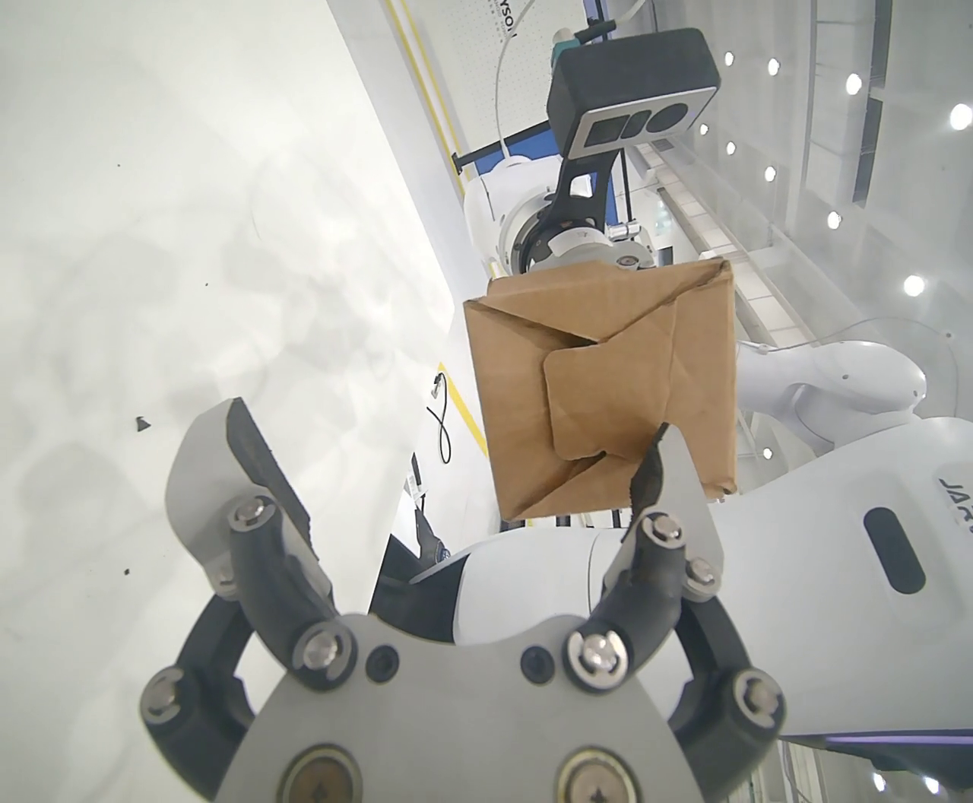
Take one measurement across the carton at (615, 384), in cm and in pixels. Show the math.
Real size ≈ 8.2 cm
Endpoints: (480, 399), (735, 371)
Size in pixels = √((735 - 480)² + (399 - 371)²) = 257 px
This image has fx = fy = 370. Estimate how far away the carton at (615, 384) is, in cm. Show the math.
Depth = focal length · real size / size in pixels = 370 · 8.2 / 257 = 11.8 cm
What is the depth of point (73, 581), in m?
0.16
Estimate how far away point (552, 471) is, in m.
0.13
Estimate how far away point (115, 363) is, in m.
0.19
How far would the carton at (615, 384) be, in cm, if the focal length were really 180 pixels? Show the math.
Depth = focal length · real size / size in pixels = 180 · 8.2 / 257 = 5.7 cm
